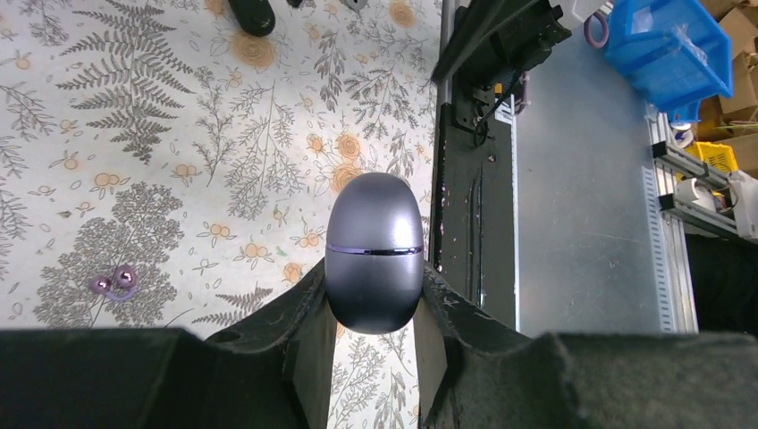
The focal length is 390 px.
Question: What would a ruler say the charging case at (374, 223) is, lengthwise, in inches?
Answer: approximately 2 inches

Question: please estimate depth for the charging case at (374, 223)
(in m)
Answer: approximately 0.10 meters

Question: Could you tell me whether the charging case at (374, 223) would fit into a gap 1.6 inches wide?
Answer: yes

